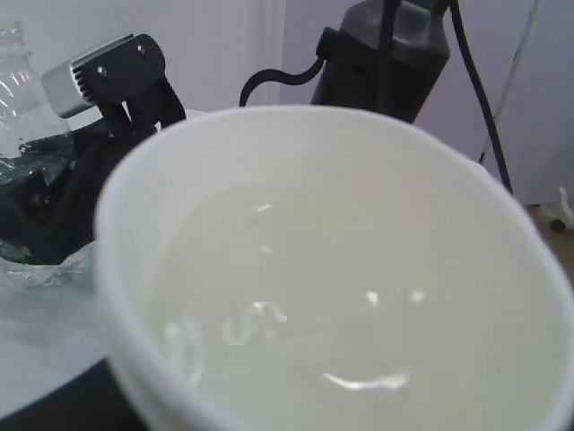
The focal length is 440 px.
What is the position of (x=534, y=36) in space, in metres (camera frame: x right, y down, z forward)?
(0.865, -0.576, 1.559)

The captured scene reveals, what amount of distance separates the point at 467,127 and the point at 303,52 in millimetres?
722

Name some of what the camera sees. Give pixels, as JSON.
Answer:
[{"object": "water", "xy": [313, 313]}]

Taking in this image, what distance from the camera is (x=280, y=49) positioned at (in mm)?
1542

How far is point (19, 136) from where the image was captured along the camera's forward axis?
25.2 cm

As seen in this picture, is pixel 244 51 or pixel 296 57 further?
pixel 296 57

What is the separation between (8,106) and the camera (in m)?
0.249

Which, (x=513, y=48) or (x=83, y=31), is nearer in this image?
(x=83, y=31)

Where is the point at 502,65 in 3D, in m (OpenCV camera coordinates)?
(0.784, -0.490, 1.618)

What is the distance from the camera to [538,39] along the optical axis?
5.130ft

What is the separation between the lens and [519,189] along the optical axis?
6.314 feet

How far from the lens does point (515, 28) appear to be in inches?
60.86

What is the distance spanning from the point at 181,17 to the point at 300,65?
0.774m

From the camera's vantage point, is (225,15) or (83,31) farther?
(225,15)

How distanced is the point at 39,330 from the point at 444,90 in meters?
1.668

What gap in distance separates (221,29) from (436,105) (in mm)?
975

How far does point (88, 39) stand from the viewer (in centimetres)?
66.3

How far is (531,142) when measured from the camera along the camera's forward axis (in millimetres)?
1789
